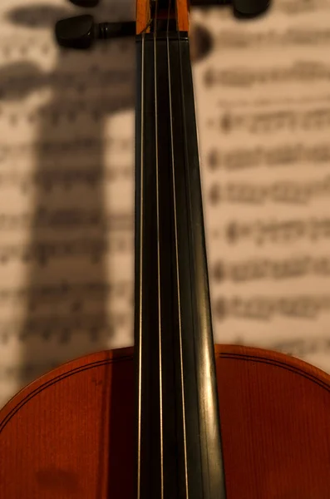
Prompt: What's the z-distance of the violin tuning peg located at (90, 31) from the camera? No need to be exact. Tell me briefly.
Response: The violin tuning peg located at (90, 31) is at a depth of 14 inches.

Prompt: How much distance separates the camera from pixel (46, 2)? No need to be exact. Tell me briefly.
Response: Relative to the camera, pixel (46, 2) sits at a depth of 17 inches.

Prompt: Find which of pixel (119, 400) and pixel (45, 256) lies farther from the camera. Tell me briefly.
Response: When pixel (119, 400) and pixel (45, 256) are compared by camera distance, the farther is pixel (45, 256).

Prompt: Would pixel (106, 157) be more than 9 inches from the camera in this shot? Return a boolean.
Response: True

